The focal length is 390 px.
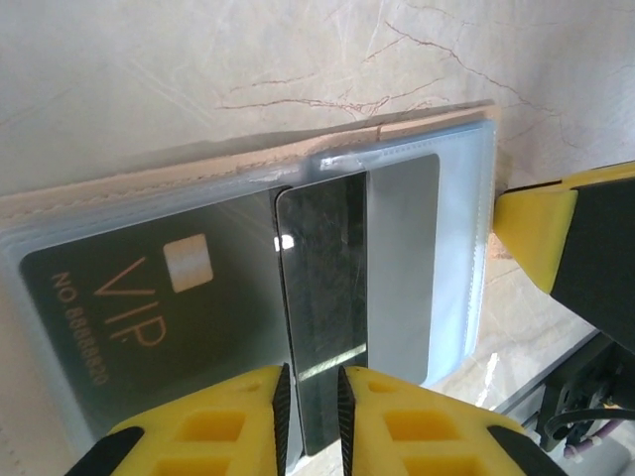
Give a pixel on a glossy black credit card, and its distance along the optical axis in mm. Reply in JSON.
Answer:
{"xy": [322, 289], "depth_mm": 108}

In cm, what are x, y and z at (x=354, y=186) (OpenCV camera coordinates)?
(1.2, -1.4, 10.5)

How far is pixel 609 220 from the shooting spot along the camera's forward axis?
10.9 centimetres

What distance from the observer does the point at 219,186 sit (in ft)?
0.286

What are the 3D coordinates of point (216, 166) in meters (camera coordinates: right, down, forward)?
(-0.021, -0.016, 0.086)

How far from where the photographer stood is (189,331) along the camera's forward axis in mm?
90

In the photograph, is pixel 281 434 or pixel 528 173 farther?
pixel 528 173

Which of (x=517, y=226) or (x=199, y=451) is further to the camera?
(x=517, y=226)

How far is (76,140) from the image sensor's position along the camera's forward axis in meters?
0.070

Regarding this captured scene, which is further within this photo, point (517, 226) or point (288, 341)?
point (517, 226)

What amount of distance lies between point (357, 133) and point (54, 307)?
81 mm

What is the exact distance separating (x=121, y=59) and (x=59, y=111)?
0.014 meters

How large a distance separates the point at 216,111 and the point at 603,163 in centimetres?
21.2

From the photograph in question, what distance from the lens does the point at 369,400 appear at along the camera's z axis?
7.1 centimetres

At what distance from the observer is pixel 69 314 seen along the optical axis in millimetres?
76

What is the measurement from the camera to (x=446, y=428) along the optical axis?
0.064 metres

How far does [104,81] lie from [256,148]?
3.3cm

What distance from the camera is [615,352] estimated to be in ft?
0.943
